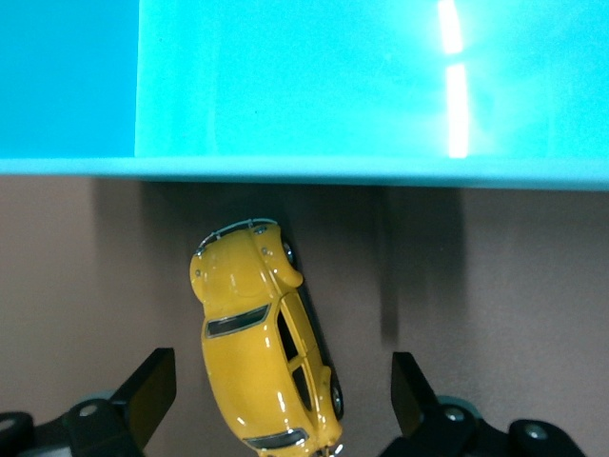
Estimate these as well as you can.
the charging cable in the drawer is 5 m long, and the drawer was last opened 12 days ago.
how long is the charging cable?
the charging cable is 5 m long.
The turquoise bin at (285, 94) and the yellow beetle car at (258, 334): which is further from the camera?
The turquoise bin.
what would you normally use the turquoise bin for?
it's normally used for storing or sorting things.
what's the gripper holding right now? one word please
nothing
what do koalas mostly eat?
koalas mostly eat eucalyptus leaves.
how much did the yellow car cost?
can't tell from the photo
